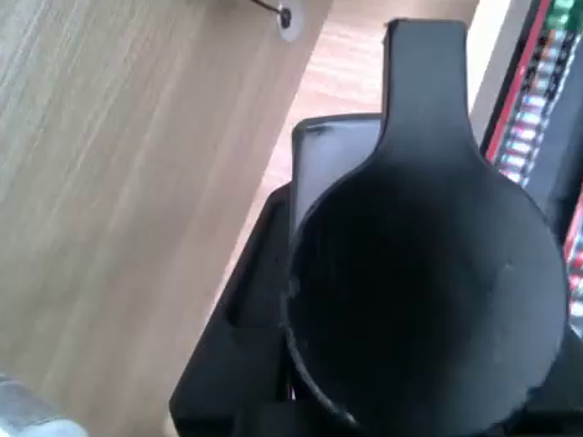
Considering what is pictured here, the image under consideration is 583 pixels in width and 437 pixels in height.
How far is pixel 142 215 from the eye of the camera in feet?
1.388

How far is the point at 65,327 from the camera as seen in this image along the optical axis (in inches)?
15.16

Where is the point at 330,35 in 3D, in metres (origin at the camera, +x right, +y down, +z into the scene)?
(0.055, -0.255, 0.585)

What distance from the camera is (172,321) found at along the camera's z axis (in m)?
0.511

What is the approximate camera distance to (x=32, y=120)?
0.308 metres

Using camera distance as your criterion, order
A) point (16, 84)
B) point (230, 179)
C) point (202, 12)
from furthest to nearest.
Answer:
point (230, 179) → point (202, 12) → point (16, 84)

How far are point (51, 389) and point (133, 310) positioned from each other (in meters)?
0.096

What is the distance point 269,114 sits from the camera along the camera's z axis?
55.6 centimetres

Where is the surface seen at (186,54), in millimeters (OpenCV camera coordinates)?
(-97, -154, 406)

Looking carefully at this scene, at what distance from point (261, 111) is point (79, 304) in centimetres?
29.9

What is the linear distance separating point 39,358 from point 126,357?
10.2cm

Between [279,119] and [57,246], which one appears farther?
[279,119]

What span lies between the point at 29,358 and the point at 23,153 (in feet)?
0.563

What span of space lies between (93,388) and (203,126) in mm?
286

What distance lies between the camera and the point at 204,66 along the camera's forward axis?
1.410 feet

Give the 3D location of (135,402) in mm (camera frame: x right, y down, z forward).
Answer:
(-176, 210, 497)

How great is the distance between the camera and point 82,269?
0.382 meters

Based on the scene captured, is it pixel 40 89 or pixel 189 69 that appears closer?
pixel 40 89

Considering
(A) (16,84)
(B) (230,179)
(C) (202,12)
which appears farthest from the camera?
(B) (230,179)

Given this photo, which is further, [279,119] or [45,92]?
[279,119]

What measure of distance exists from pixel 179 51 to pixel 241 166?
0.171m

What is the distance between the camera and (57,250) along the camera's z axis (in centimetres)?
35.5

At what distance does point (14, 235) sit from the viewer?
0.323 metres
